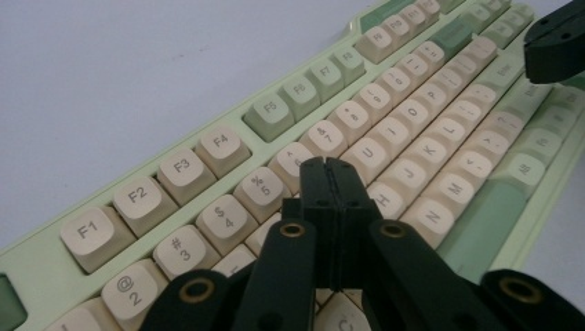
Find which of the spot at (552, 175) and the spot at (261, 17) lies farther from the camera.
spot at (261, 17)
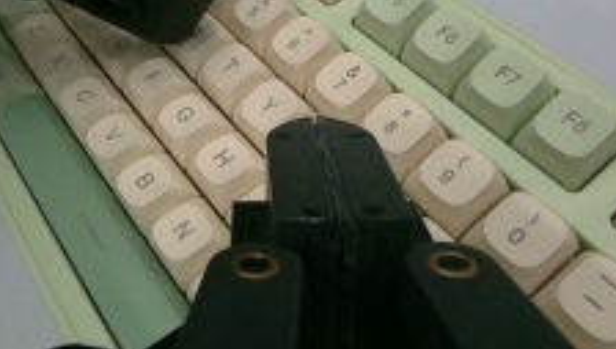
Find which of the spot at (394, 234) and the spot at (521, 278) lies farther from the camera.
spot at (521, 278)
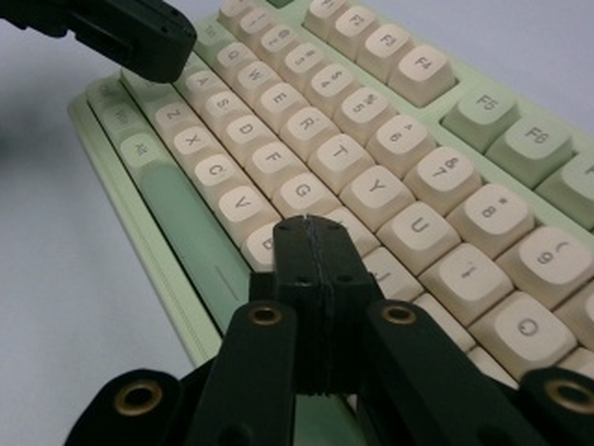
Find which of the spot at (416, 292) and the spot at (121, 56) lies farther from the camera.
spot at (121, 56)
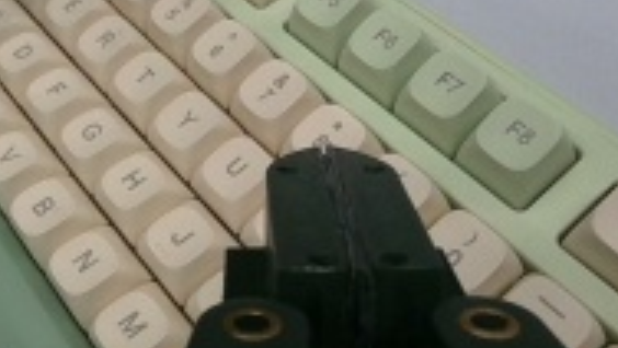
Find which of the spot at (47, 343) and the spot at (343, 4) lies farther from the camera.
spot at (343, 4)
